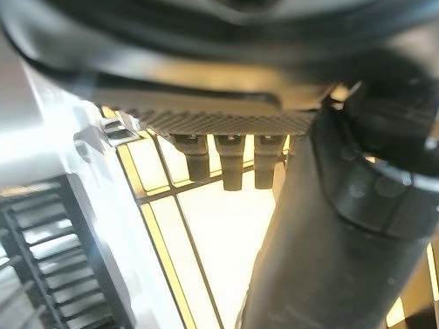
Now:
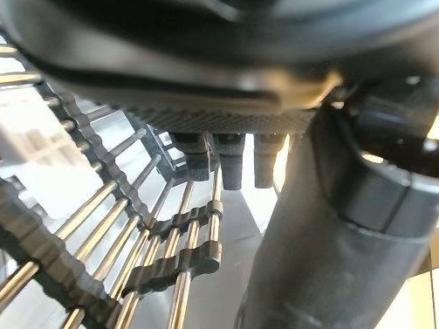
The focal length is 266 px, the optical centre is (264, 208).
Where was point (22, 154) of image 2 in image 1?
out of view
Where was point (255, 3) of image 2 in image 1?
on the gripper
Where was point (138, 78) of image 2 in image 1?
on the gripper
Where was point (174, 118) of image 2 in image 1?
on the gripper
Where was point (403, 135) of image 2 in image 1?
on the gripper
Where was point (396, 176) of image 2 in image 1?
on the gripper
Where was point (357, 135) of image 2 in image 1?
on the gripper
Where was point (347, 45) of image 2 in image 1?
on the gripper
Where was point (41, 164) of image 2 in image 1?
out of view
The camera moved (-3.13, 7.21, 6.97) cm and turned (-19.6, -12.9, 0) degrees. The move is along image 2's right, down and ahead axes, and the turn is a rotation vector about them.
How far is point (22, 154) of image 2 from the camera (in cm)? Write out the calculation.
In image 1: out of view, so can't triangulate
Estimated depth ≈ 12.1 cm
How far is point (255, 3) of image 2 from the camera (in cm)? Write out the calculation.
In image 1: it moves with the camera, so can't triangulate
Estimated depth ≈ 4.3 cm
